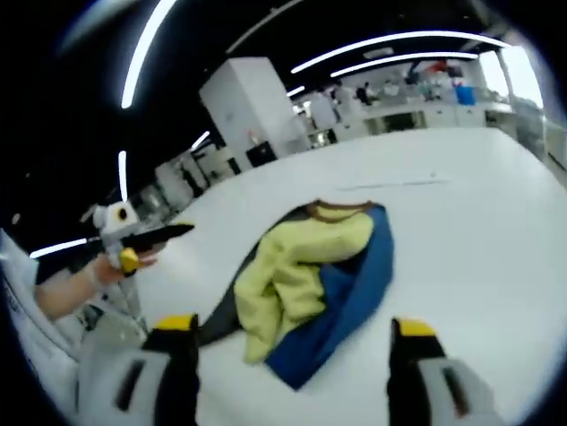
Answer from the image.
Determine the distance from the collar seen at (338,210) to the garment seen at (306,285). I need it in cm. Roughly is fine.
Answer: 23 cm
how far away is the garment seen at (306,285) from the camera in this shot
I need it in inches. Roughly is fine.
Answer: 8 in
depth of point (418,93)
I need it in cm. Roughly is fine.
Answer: 340 cm
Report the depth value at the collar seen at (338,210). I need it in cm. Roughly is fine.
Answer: 39 cm
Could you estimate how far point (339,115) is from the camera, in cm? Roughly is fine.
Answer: 217 cm
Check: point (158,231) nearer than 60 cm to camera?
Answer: Yes
